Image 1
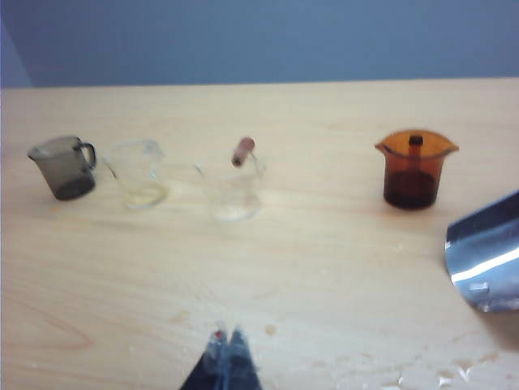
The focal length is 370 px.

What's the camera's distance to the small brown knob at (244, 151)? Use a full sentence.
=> The distance from the camera to the small brown knob at (244, 151) comes out to 41.5 centimeters.
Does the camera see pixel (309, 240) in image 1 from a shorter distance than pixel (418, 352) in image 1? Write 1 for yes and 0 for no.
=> 0
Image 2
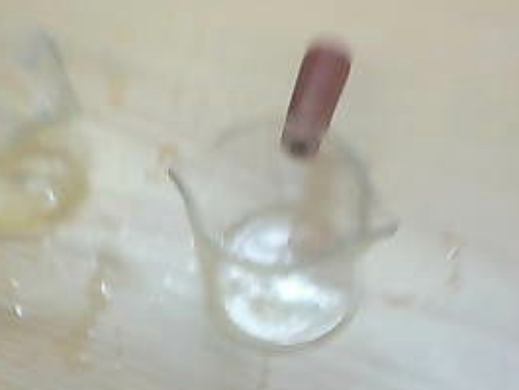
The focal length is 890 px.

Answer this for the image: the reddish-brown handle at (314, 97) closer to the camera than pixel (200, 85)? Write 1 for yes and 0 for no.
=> 1
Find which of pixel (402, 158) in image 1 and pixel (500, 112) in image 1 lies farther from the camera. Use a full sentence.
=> In terms of distance to the camera, between pixel (402, 158) in image 1 and pixel (500, 112) in image 1 the larger belongs to pixel (500, 112) in image 1.
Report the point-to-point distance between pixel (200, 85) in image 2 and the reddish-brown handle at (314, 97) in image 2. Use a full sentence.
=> A straight line from pixel (200, 85) in image 2 to the reddish-brown handle at (314, 97) in image 2 would be 8.0 centimeters long.
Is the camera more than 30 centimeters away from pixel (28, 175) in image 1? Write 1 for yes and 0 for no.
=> 1
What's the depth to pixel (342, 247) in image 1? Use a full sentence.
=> The camera is separated from pixel (342, 247) in image 1 by 32.8 centimeters.
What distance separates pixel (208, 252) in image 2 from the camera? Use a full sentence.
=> From where the picture was taken, pixel (208, 252) in image 2 is about 35.0 centimeters away.
